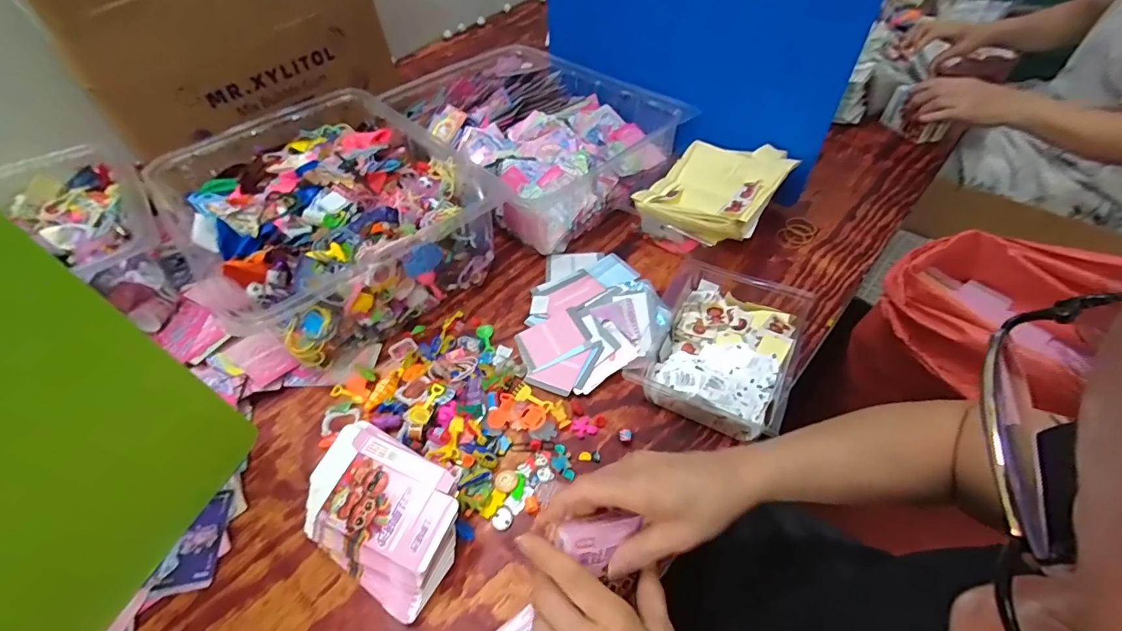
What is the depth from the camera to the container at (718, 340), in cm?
57.1
